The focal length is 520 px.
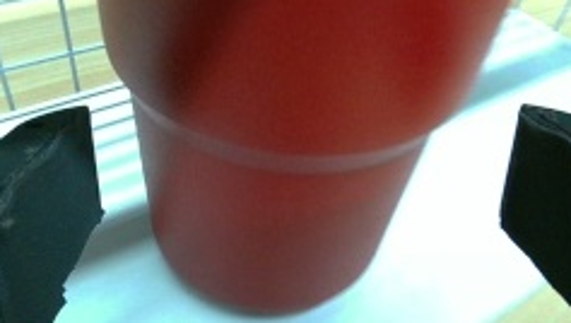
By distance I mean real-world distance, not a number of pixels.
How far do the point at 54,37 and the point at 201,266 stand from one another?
0.18 m

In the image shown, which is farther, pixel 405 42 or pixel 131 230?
pixel 131 230

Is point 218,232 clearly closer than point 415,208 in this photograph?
Yes

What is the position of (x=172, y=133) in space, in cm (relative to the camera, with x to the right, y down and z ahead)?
(-2.3, -0.6, 10.6)

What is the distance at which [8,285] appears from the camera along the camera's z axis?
0.230 feet

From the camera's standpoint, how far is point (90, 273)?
0.502ft

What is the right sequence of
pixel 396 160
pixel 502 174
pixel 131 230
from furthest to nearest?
pixel 502 174
pixel 131 230
pixel 396 160

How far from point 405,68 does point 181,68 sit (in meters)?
0.04

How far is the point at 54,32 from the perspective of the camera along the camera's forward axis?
0.26m

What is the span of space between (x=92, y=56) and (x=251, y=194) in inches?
6.92

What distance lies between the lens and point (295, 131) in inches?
3.57

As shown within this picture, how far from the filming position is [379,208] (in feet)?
0.41

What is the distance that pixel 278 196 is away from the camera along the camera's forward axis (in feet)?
0.35

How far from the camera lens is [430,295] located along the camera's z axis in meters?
0.16

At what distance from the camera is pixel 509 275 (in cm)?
16.8

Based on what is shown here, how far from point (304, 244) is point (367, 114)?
1.70 inches

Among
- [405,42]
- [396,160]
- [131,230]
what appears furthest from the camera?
[131,230]

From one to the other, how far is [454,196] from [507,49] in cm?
11.6

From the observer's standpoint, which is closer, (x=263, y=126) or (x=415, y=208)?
(x=263, y=126)

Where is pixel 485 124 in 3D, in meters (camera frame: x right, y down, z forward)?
(0.084, -0.016, 0.222)

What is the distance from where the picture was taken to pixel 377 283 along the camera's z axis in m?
0.16

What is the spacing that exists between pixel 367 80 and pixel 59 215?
55 mm

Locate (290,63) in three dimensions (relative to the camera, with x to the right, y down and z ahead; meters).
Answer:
(0.001, -0.015, 0.082)
